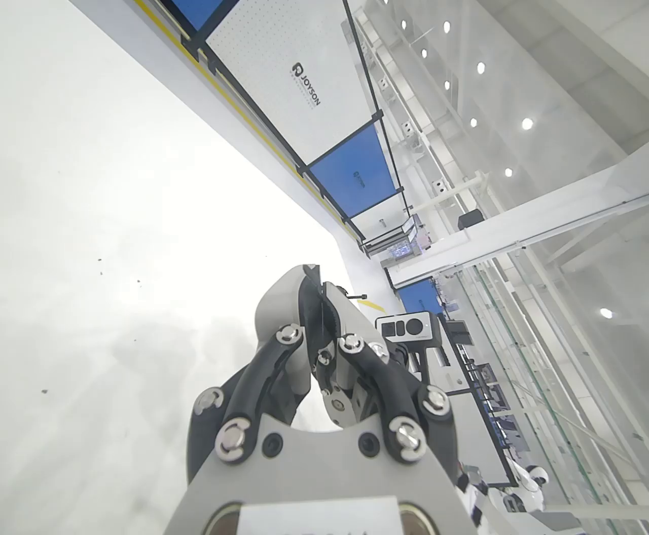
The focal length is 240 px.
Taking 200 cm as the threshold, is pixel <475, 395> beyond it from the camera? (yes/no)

no

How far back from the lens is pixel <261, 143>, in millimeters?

approx. 2020 mm

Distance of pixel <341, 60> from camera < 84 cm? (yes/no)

no

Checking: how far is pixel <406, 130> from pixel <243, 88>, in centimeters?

approx. 455.0 cm

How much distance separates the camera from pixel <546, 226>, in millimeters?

approx. 3335 mm

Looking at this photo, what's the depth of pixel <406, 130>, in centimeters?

approx. 512.9 cm

